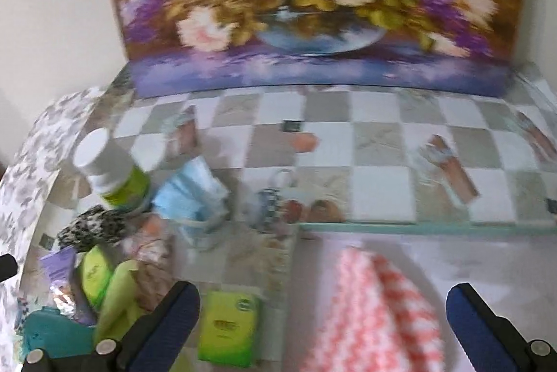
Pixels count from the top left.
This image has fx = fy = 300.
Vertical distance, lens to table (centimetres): 26.6
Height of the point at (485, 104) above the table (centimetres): 0.0
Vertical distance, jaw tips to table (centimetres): 13.6
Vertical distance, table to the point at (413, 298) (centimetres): 2.4
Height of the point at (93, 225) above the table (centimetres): 4.5
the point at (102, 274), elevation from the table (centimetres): 2.5
